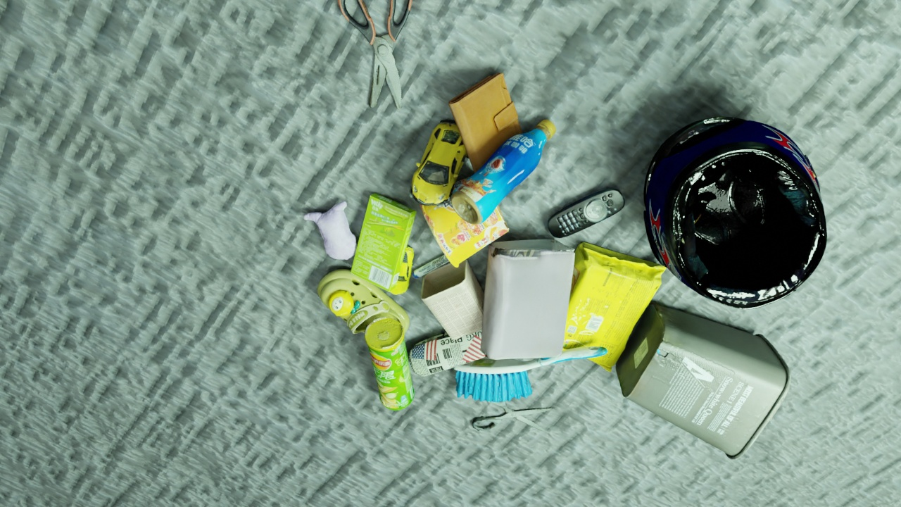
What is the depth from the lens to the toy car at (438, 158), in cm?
102.6
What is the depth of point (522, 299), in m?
1.071
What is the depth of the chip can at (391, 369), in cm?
122.4
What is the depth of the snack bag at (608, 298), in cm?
117.2
